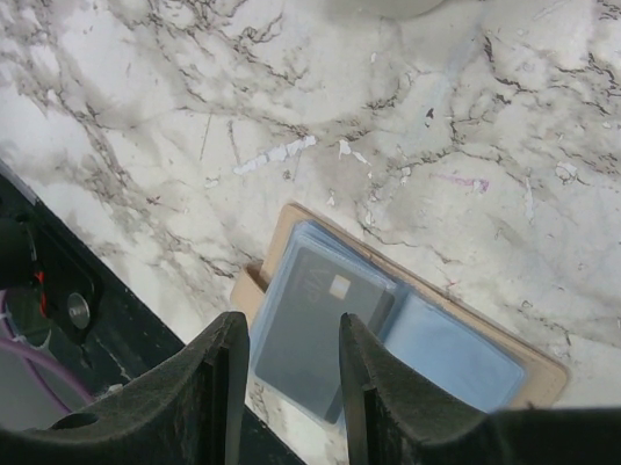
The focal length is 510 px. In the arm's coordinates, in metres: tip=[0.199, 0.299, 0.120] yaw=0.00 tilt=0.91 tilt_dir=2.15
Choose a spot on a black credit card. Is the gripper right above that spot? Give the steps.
Black credit card: at (325, 291)
Going straight down, the gripper lands at: (431, 270)
Gap right in the image ≈ -0.048 m
Gap up in the image ≈ -0.013 m
Image right, in the arm's axes = (cos(yaw), sin(yaw)) = (cos(0.00), sin(0.00)) = (1.000, 0.000)
Image up, in the arm's axes = (-sin(yaw), cos(yaw)) = (0.000, 1.000)
Move = gap right × image right + gap up × image up = -0.048 × (1.000, 0.000) + (-0.013) × (0.000, 1.000) = (-0.048, -0.013) m
Goal = tip + move = (0.199, 0.299) + (-0.048, -0.013) = (0.151, 0.286) m
Length of the move = √((-0.048)² + (-0.013)²) = 0.050 m
Lined up (within 0.02 m)? 0.050 ≥ 0.02, so no
